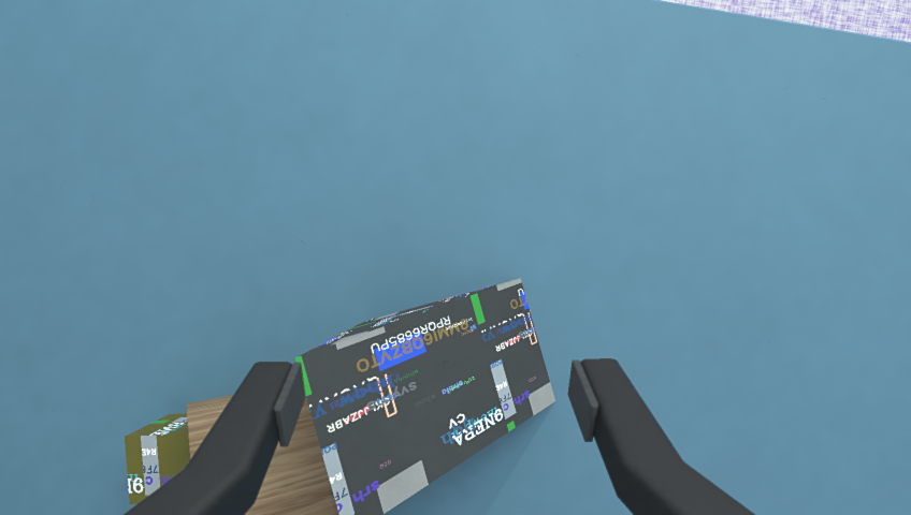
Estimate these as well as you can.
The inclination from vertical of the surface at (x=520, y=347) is 44°.
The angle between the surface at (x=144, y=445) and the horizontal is 0°.
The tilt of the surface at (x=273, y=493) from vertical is 57°.
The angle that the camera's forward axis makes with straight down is 5°.
